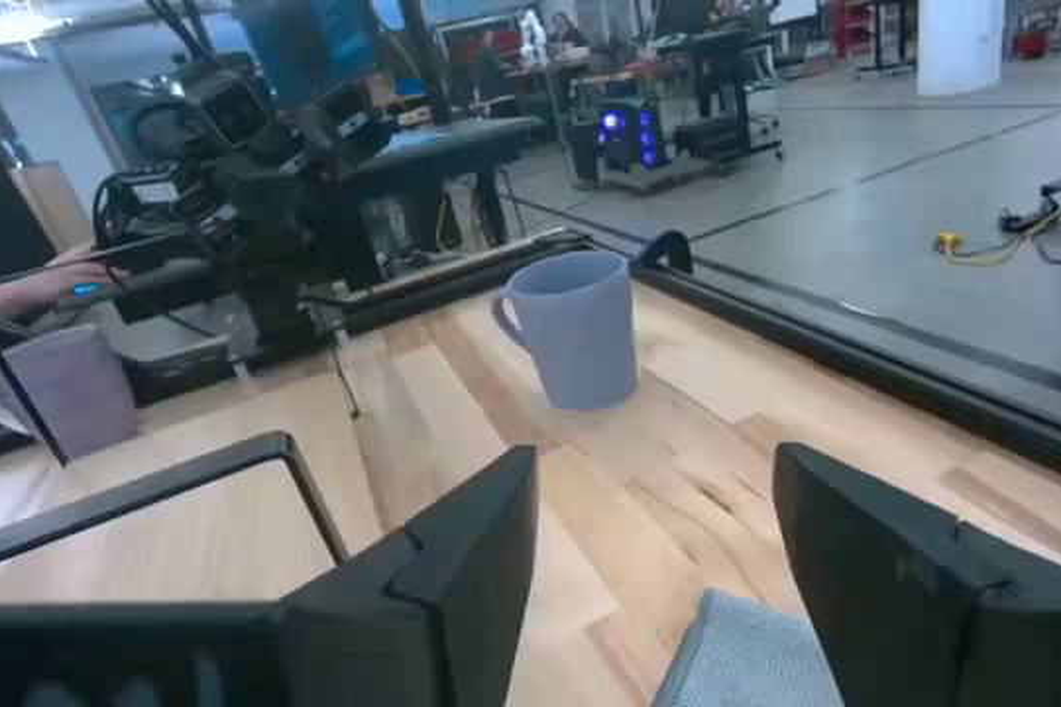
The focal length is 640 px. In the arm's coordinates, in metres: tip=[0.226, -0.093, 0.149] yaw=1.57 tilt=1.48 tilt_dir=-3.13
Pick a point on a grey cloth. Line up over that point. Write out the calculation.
Grey cloth: at (747, 664)
Spot straight below the gripper: below the image
Gap right in the image: about 0.026 m
Gap up in the image: about 0.080 m
Image right, in the arm's axes = (cos(yaw), sin(yaw)) = (cos(1.57), sin(1.57)) = (0.001, 1.000)
Image up, in the arm's axes = (-sin(yaw), cos(yaw)) = (-1.000, 0.001)
Move = gap right * image right + gap up * image up = 0.026 * (0.001, 1.000) + 0.080 * (-1.000, 0.001) = (-0.080, 0.026) m
Goal = tip + move = (0.226, -0.093) + (-0.080, 0.026) = (0.146, -0.067) m
Distance to move = sqrt((-0.080)^2 + 0.026^2) = 0.084 m
Lined up before moving (within 0.02 m)? 0.084 >= 0.02, so no
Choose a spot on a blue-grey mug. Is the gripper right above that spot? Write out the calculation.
Blue-grey mug: at (560, 311)
Spot straight below the gripper: below the image
Gap right in the image: about -0.049 m
Gap up in the image: about 0.315 m
Image right, in the arm's axes = (cos(yaw), sin(yaw)) = (cos(1.57), sin(1.57)) = (0.001, 1.000)
Image up, in the arm's axes = (-sin(yaw), cos(yaw)) = (-1.000, 0.001)
Move = gap right * image right + gap up * image up = -0.049 * (0.001, 1.000) + 0.315 * (-1.000, 0.001) = (-0.315, -0.049) m
Goal = tip + move = (0.226, -0.093) + (-0.315, -0.049) = (-0.089, -0.142) m
Distance to move = sqrt((-0.315)^2 + (-0.049)^2) = 0.319 m
Lined up (within 0.02 m)? 0.319 >= 0.02, so no
